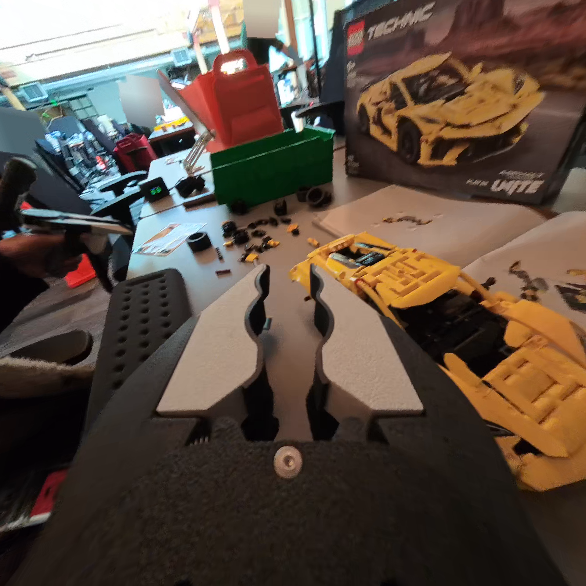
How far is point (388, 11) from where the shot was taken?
0.39 meters

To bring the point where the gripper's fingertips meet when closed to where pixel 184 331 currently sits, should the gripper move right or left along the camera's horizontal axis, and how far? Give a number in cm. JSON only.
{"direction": "left", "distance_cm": 3.8}

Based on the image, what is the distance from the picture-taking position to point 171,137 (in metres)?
2.74

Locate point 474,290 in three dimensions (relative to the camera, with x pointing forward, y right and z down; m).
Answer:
(0.203, 0.149, -0.002)

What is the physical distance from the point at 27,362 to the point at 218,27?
23.524 feet

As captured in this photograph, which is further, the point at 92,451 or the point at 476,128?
the point at 476,128

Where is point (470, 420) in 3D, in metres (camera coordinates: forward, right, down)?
(0.061, 0.044, 0.031)

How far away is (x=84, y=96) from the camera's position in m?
4.73

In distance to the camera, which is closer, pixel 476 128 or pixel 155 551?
pixel 155 551

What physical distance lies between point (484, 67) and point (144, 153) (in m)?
3.16

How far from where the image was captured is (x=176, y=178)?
3.362ft

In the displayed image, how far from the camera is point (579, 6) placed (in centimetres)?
25.0

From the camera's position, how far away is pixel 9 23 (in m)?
3.88

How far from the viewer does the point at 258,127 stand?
0.99m

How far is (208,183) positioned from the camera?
0.85 m

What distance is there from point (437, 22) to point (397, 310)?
430 mm

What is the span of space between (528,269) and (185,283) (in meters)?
0.44

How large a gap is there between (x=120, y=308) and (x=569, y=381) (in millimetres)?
435

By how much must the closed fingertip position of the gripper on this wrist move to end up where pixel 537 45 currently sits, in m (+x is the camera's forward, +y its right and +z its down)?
(0.130, 0.282, -0.269)

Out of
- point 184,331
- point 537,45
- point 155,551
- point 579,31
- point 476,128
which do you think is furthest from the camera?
point 476,128

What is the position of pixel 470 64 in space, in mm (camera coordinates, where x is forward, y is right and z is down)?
(335, 242, -311)

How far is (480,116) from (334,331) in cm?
45.1

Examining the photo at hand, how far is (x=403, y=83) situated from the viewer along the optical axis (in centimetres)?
41.2

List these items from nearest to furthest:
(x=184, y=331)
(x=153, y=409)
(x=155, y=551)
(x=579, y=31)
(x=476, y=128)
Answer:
(x=155, y=551) < (x=153, y=409) < (x=184, y=331) < (x=579, y=31) < (x=476, y=128)

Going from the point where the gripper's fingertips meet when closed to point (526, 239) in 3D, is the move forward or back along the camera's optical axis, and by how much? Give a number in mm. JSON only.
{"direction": "forward", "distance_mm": 124}

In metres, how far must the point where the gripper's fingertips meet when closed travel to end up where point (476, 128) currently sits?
0.41

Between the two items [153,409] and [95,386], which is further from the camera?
[95,386]
